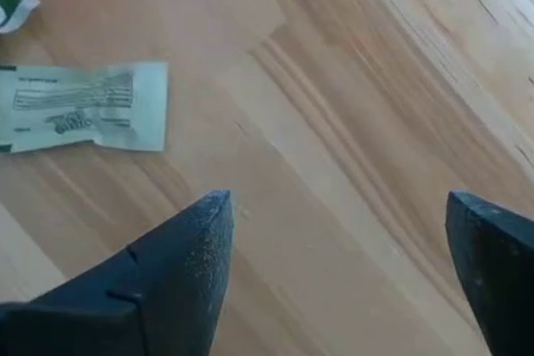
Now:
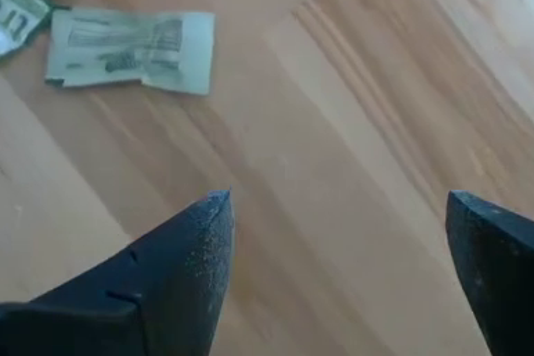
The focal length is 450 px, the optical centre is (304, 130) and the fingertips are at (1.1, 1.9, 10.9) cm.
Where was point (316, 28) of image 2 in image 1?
[277, 69]
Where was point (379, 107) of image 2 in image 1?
[347, 150]
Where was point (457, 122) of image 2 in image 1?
[430, 160]
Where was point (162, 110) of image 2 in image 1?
[118, 171]
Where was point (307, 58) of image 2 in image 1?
[269, 103]
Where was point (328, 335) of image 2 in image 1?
out of view
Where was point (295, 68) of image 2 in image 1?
[256, 115]
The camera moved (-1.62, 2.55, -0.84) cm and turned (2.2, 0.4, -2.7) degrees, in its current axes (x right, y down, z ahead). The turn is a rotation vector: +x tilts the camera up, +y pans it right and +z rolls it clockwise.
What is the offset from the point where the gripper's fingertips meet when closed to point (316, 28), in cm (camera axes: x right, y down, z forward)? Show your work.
Same point in image 1: (277, 69)
Lens distortion: small
Corrected for the turn = (277, 69) rotated by (-2.2, -0.4, 2.7) degrees = (276, 85)
Shift in y = 85 - 28 = 57 px
Pixels from centre = 85 - 130 = -45 px
Depth = (focal length × move down - pixels from centre × move ahead) / shift = (450 × 2.55 - (-45) × (-0.84)) / 57 = (1147.5 - 37.8) / 57 = 1109.7 / 57 = 19.5 cm
Right of the camera = (x - centre x) × depth / focal length = (316 - 304) × 19.5 / 450 = 0.5 cm
Down from the camera = (y - centre y) × depth / focal length = (28 - 130) × 19.5 / 450 = -4.4 cm
Offset = (right, down, depth) - fingertips = (0.5, -4.4, 19.5) - (1.1, 1.9, 10.9) = (-0.6, -6.3, 8.6) cm
Would closing now pinch that exact spot? no
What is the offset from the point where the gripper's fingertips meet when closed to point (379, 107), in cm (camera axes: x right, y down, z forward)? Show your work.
Same point in image 1: (347, 150)
Lens distortion: small
Corrected for the turn = (347, 150) rotated by (-2.2, -0.4, 2.7) degrees = (343, 169)
Shift in y = 169 - 107 = 62 px
Pixels from centre = 169 - 130 = 39 px
Depth = (focal length × move down - pixels from centre × move ahead) / shift = (450 × 2.55 - 39 × (-0.84)) / 62 = (1147.5 - (-32.76)) / 62 = 1180.26 / 62 = 19.0 cm
Right of the camera = (x - centre x) × depth / focal length = (379 - 304) × 19.0 / 450 = 3.2 cm
Down from the camera = (y - centre y) × depth / focal length = (107 - 130) × 19.0 / 450 = -1.0 cm
Offset = (right, down, depth) - fingertips = (3.2, -1.0, 19.0) - (1.1, 1.9, 10.9) = (2.1, -2.9, 8.1) cm
Would closing now pinch that exact spot? no
